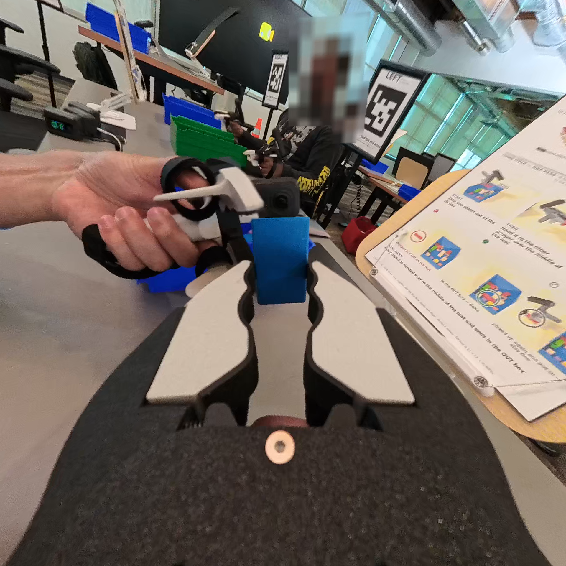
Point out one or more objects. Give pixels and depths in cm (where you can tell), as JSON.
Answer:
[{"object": "wooden instruction stand", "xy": [459, 306], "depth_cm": 31.8}, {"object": "blue bin", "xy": [165, 278]}]

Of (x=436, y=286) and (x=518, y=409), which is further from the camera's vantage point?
(x=436, y=286)

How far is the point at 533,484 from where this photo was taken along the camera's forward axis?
350 millimetres

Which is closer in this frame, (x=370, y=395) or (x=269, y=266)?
(x=370, y=395)

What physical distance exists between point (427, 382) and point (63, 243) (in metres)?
0.49

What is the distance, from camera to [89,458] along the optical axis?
0.05m

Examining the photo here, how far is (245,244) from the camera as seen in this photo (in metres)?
0.21

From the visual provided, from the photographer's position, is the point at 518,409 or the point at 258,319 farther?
the point at 258,319

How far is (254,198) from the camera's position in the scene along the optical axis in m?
0.14

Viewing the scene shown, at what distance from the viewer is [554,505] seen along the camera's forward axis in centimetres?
33.7

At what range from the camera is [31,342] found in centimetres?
25.2

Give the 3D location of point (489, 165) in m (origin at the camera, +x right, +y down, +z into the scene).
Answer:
(0.315, -0.179, 0.363)

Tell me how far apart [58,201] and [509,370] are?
47.4 cm

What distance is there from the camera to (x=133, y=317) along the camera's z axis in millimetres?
319

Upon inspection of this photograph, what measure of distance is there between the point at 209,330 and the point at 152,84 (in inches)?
90.17

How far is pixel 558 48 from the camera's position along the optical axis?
3152 millimetres

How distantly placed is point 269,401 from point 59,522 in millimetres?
281

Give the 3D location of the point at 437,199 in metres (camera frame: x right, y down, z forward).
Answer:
(0.253, -0.137, 0.390)
